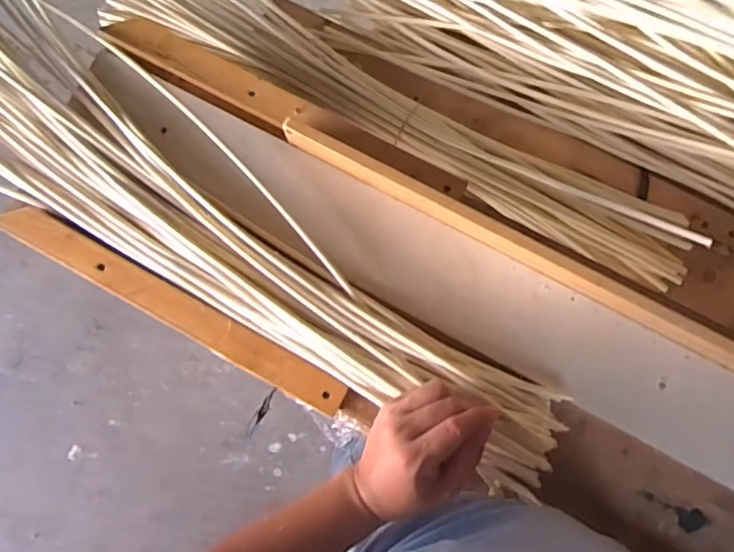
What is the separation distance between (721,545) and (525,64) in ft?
1.767

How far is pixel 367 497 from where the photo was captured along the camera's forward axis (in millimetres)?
467

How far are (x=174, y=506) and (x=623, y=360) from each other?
1.260 m

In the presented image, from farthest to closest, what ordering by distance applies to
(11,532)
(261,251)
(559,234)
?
(11,532) → (559,234) → (261,251)

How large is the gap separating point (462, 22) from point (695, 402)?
0.476 m

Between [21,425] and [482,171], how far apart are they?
1.412 metres

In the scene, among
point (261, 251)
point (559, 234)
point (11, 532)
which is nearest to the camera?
point (261, 251)

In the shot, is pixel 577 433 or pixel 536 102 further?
pixel 536 102

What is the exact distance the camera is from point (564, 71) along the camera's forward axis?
0.632 m

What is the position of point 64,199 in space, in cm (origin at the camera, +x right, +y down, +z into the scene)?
(-31.2, -8.1, 54.7)

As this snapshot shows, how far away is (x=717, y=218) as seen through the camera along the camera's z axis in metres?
0.641

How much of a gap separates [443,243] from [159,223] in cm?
28.6

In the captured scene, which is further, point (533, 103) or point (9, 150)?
point (533, 103)

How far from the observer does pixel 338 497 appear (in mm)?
466

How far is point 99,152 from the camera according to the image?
543 mm

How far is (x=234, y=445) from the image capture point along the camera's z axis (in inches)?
56.26

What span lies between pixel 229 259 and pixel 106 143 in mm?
181

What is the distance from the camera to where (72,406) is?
1.433 m

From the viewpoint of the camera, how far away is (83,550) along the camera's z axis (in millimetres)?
1387

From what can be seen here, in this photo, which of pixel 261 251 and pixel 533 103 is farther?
pixel 533 103

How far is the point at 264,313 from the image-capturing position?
52.1 cm

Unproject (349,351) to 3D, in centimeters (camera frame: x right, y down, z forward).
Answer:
(-1.7, 6.9, 51.3)

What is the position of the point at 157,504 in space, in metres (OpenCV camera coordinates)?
(-0.531, 0.571, 1.403)
